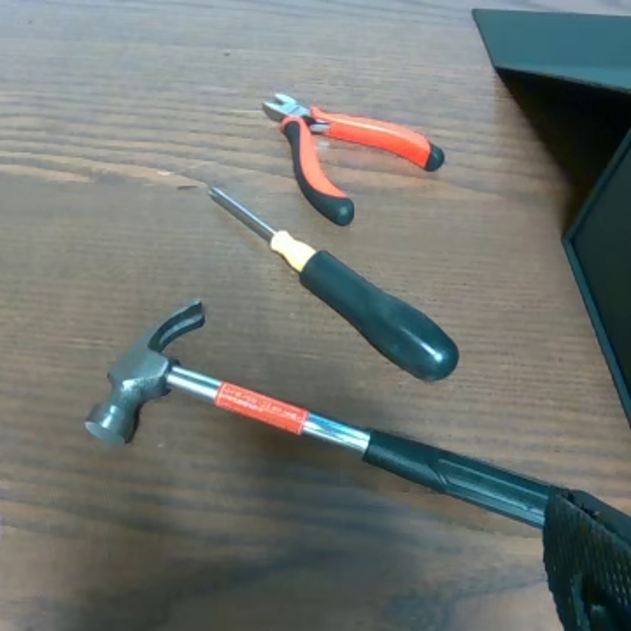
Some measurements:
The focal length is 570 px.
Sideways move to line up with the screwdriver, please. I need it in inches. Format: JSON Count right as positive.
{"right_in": 1.9}
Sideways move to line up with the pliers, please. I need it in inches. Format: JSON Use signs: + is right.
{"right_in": 0.7}
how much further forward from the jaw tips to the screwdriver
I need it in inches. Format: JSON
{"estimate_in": 5.3}
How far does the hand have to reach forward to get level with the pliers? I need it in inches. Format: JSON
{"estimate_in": 10.6}
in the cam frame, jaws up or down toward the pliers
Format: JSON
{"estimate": "up"}
